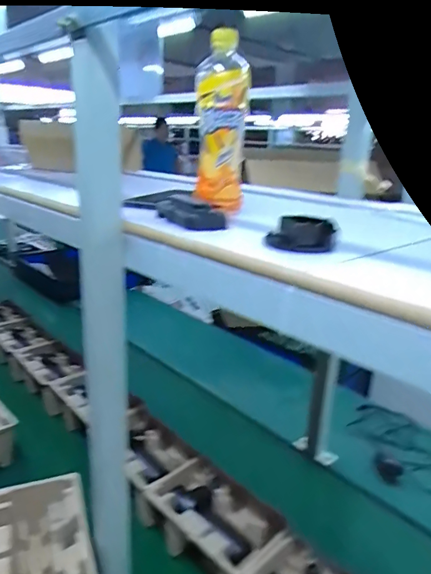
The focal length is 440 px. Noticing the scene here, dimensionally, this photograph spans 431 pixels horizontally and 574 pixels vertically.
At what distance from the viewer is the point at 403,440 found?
112.4 centimetres

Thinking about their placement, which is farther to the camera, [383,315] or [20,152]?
[20,152]

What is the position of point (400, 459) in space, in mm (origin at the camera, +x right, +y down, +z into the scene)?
(433, 405, 1033)

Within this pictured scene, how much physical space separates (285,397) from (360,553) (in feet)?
1.368

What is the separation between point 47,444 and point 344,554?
2.578 feet

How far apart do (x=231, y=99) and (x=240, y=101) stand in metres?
0.020

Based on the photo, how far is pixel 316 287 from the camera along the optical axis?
335 millimetres

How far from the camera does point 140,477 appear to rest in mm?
834

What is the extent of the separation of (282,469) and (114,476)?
2.251 ft

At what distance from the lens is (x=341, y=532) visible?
113.2 cm

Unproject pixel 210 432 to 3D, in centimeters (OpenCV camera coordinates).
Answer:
(-1.4, 43.7, 132.5)

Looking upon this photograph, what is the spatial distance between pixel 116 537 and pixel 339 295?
59.2cm

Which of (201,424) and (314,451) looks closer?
(314,451)

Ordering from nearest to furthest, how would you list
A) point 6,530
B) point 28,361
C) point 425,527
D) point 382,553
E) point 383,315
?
1. point 383,315
2. point 6,530
3. point 425,527
4. point 382,553
5. point 28,361

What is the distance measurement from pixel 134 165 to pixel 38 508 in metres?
0.979

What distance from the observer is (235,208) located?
0.584m

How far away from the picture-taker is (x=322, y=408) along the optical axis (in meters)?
1.004

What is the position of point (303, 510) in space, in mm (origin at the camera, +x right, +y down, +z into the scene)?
(238, 606, 1193)

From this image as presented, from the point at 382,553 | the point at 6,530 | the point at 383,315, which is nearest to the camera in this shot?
the point at 383,315

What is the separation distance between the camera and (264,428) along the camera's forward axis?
1274mm

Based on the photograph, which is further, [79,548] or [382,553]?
[382,553]

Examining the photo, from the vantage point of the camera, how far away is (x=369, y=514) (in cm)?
111.0

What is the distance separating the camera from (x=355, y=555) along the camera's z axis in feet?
3.607
